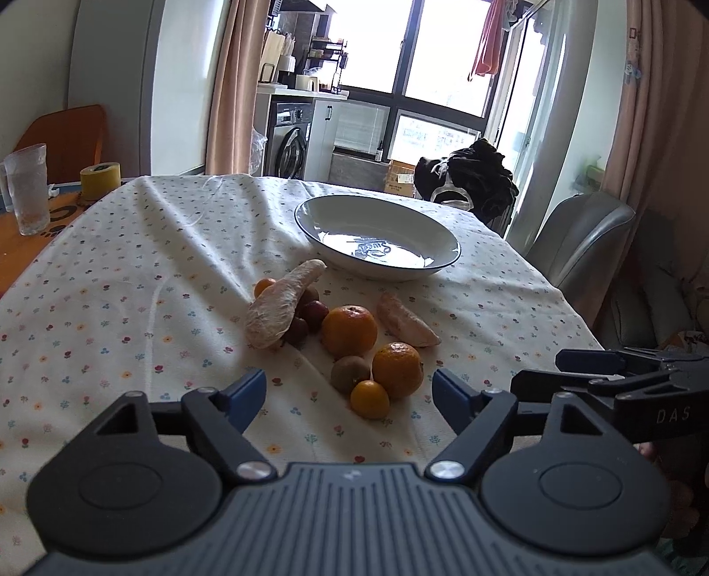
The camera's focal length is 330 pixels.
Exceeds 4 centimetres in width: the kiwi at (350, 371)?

No.

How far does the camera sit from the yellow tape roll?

41.5 centimetres.

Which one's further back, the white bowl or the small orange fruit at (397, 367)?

The white bowl.

